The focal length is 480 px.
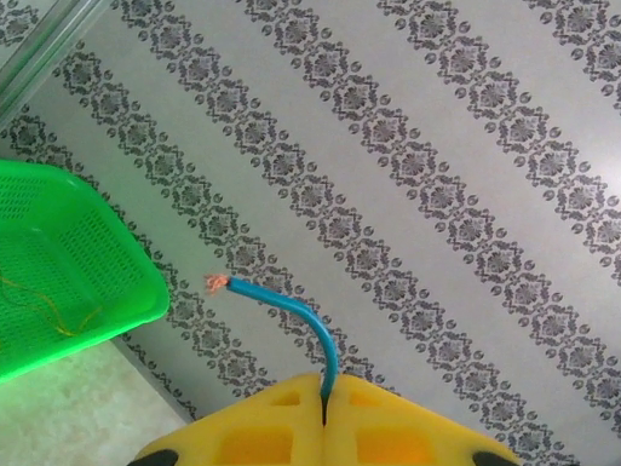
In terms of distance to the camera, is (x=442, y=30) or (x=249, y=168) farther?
(x=249, y=168)

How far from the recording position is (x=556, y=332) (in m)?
0.654

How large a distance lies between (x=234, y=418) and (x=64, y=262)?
2.328ft

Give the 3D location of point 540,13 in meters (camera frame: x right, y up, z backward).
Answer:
(0.288, 0.274, -0.580)

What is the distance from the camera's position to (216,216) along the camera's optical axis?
0.702 m

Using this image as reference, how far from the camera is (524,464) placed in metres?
0.697

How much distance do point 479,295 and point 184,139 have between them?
18.68 inches

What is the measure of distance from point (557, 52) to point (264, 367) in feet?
1.952

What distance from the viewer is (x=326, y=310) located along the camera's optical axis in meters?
0.699

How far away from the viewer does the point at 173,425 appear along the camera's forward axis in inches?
25.82

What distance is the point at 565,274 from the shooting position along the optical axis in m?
0.637

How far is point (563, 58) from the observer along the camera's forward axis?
23.06 inches

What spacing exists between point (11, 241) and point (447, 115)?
0.607m

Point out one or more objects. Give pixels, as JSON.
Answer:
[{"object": "short blue wire", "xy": [305, 311]}]

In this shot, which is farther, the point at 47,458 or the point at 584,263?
the point at 584,263

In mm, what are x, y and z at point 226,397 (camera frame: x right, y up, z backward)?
(-131, -259, -752)

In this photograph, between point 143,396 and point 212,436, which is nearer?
point 212,436

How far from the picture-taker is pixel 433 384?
2.279ft
